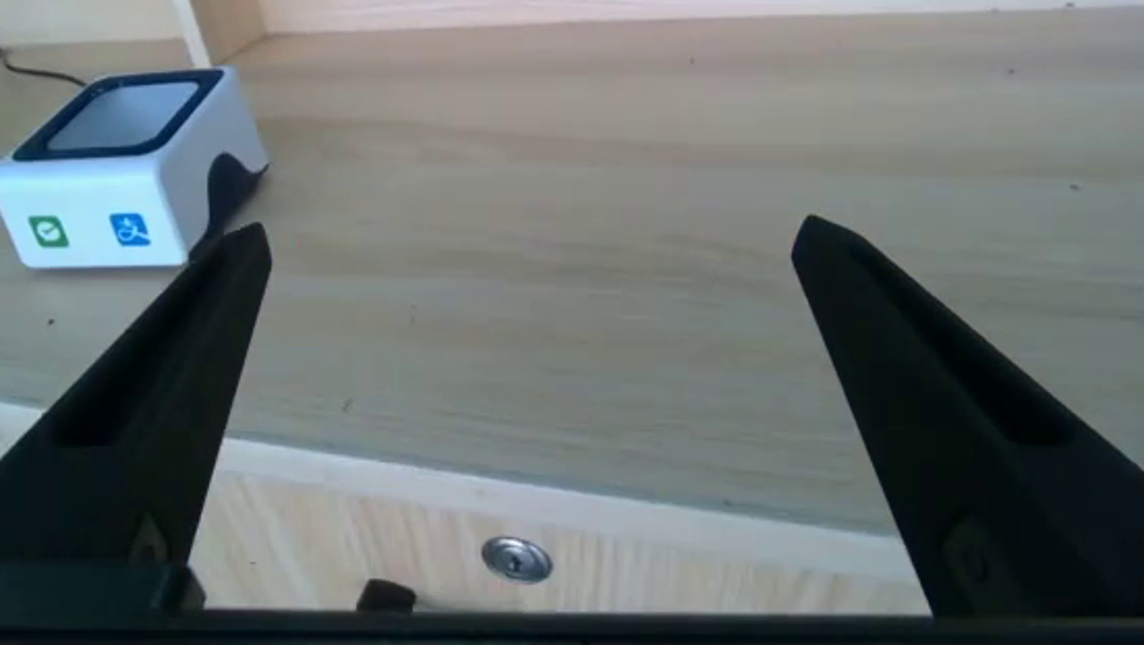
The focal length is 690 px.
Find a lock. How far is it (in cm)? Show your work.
Position in the image: (515, 561)
Opposite edges: (482, 553), (552, 565)
Size in pixels = sqrt((552 - 482)^2 + (565 - 553)^2) = 71 px
Physical size ≈ 2.4 cm
Distance from the camera = focal length * physical size / size in pixels = 690 * 2.4 / 71 = 23.3 cm
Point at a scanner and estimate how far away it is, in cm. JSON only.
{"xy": [127, 169], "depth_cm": 31.2}
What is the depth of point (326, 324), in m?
0.293
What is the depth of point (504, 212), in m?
0.359
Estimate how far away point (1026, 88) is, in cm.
42.2
